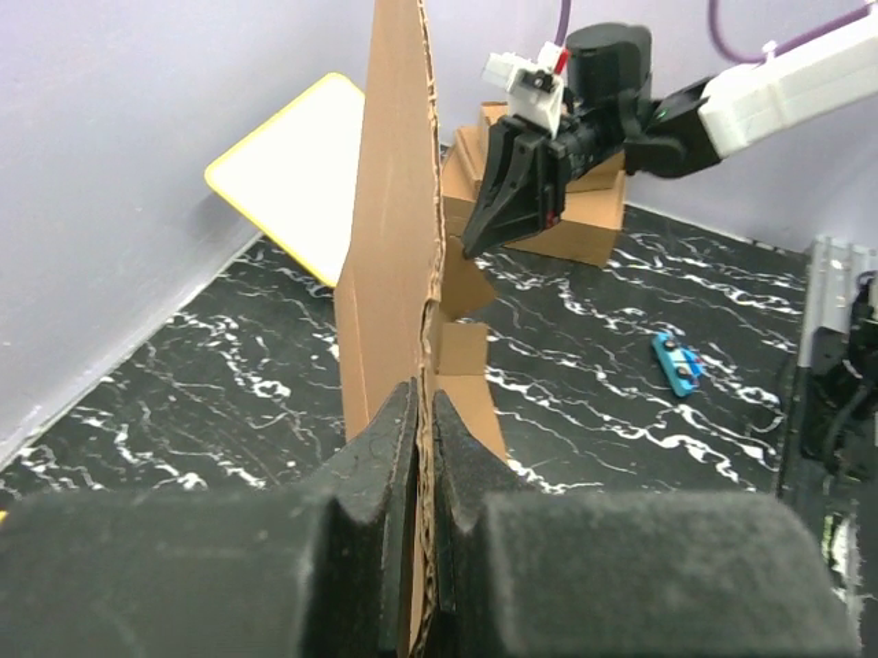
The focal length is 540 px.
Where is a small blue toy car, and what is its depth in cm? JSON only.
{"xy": [681, 363], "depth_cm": 61.3}
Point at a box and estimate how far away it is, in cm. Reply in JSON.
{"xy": [601, 181], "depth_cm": 73.9}
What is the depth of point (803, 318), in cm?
68.7
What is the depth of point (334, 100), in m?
0.769
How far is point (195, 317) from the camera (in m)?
0.677
